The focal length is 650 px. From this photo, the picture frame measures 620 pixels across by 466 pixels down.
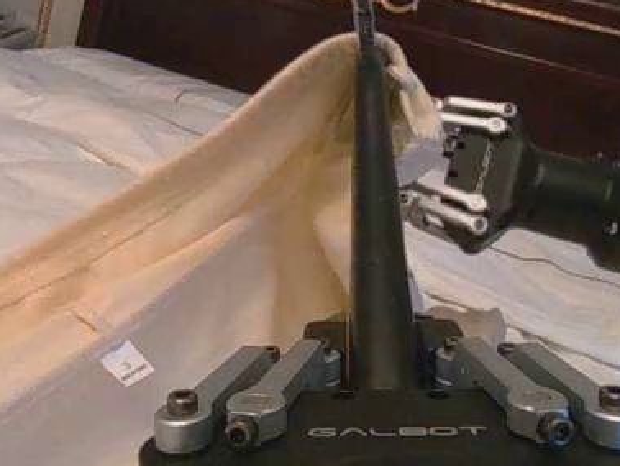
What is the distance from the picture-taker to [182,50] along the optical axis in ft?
6.83

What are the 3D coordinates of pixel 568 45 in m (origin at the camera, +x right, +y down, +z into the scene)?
(0.666, -0.483, 1.600)

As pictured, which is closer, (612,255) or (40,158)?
(612,255)

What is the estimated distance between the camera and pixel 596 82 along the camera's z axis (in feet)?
5.21

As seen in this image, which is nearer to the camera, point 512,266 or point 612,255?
point 612,255

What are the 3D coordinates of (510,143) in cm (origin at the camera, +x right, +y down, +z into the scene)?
(11.8, -5.2, 37.1)

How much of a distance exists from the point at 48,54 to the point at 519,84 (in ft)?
4.20

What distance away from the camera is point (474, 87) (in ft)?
5.62

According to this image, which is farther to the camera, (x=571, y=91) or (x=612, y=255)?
(x=571, y=91)

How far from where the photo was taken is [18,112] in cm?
101.5

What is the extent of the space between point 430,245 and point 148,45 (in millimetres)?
1614

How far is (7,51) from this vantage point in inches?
61.74

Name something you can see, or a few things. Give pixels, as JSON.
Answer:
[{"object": "dark hanger", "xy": [379, 260]}]

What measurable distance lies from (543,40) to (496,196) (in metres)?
1.44

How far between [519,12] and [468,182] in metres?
1.45

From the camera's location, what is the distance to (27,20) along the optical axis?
7.756 feet

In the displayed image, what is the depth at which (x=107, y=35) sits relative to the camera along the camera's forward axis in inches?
85.75

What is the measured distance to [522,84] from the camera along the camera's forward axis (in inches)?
65.56
